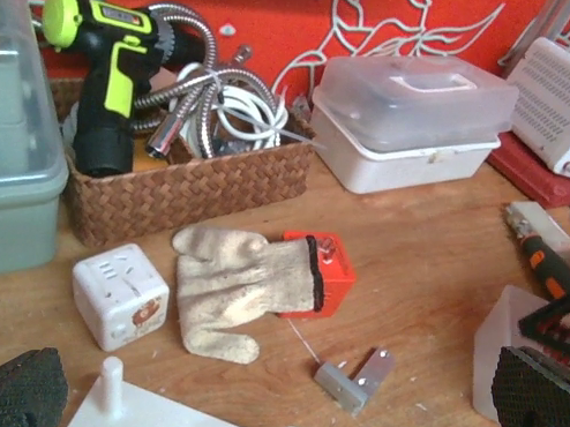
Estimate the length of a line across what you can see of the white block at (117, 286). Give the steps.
Real span ≈ 7.3 cm
Edge pixels: (101, 254), (141, 335)
Apparent span = √((141 - 101)² + (335 - 254)²) = 90 px
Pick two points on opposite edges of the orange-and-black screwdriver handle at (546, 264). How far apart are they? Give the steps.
Real span ≈ 3.4 cm
Edge pixels: (536, 273), (559, 256)
Apparent span = √((559 - 536)² + (273 - 256)²) = 29 px
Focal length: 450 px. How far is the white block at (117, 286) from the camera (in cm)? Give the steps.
Distance = focal length · real span / apparent span = 450 · 7.3 / 90 = 36.5 cm
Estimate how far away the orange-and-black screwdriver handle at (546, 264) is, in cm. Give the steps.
Distance = focal length · real span / apparent span = 450 · 3.4 / 29 = 52.8 cm
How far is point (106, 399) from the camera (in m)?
0.298
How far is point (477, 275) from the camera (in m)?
0.540
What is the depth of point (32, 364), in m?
0.085
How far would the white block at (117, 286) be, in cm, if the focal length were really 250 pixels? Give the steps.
Distance = focal length · real span / apparent span = 250 · 7.3 / 90 = 20.3 cm
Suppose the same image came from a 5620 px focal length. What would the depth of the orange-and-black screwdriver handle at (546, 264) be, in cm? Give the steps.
Distance = focal length · real span / apparent span = 5620 · 3.4 / 29 = 658.9 cm
